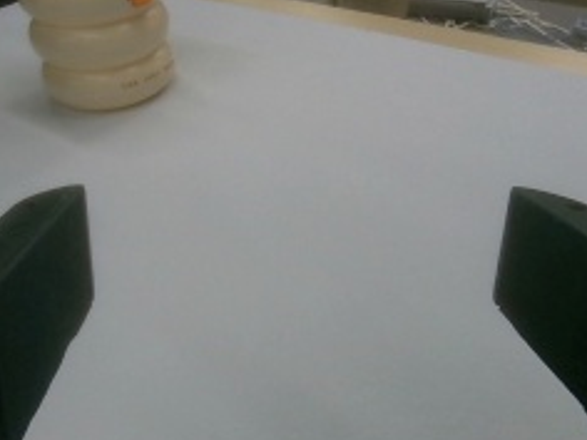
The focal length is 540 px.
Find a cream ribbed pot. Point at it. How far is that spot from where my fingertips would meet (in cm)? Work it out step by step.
Where the fingertips would meet: at (285, 207), depth: about 11.2 cm
Cream ribbed pot: at (95, 28), depth: about 36.4 cm
Ahead = object depth - fingertip depth = 36.4 - 11.2 = 25.2 cm
Right of the fingertips: about -10.8 cm
Down from the fingertips: about -10.6 cm
Straight-line distance = sqrt(ahead^2 + right^2 + down^2) = sqrt(25.2^2 + (-10.8)^2 + (-10.6)^2) = 29.4 cm
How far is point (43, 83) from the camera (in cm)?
41.5
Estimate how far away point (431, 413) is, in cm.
19.9
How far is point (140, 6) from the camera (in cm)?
36.7
